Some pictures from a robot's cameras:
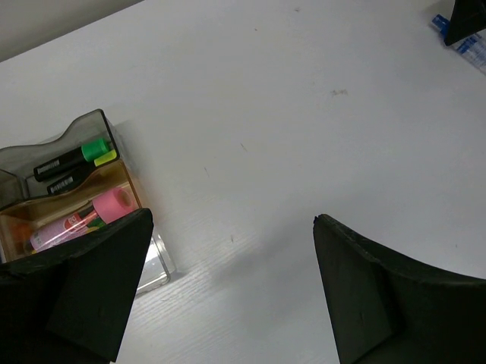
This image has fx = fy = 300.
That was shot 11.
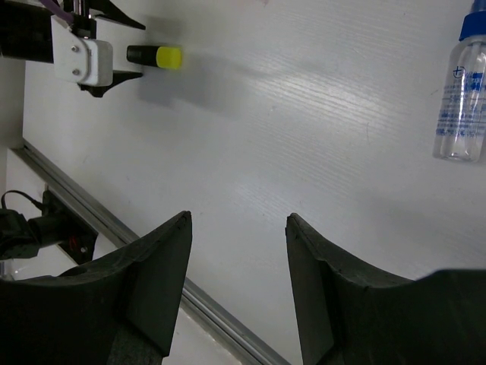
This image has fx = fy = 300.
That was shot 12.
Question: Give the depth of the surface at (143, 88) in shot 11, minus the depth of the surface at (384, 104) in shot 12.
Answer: 191 millimeters

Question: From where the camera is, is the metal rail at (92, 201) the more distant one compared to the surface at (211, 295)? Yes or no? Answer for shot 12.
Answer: yes

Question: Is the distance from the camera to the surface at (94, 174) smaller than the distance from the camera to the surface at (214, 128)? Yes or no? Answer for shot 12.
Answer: no

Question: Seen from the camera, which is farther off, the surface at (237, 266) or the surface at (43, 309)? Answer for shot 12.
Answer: the surface at (237, 266)

